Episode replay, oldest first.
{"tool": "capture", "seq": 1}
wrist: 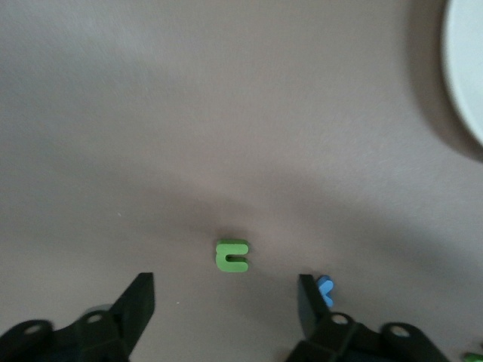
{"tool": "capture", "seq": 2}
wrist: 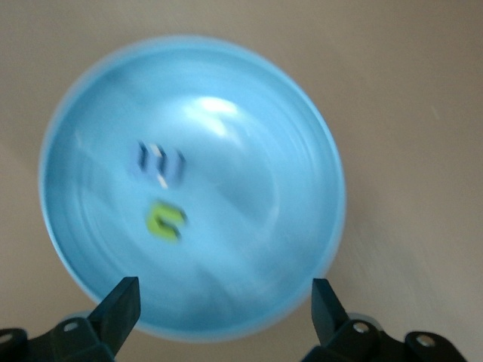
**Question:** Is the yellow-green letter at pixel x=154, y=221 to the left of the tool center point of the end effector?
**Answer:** yes

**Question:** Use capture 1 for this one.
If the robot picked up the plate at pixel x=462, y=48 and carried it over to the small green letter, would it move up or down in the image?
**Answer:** down

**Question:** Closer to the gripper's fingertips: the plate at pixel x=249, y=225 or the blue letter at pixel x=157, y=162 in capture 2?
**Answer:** plate

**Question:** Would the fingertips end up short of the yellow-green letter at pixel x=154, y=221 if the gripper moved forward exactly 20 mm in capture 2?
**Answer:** yes

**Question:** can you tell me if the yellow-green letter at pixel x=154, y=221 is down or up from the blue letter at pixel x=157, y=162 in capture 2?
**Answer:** down

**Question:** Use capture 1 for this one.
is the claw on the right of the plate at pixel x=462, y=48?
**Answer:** no

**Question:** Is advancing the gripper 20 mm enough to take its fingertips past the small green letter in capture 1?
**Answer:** no

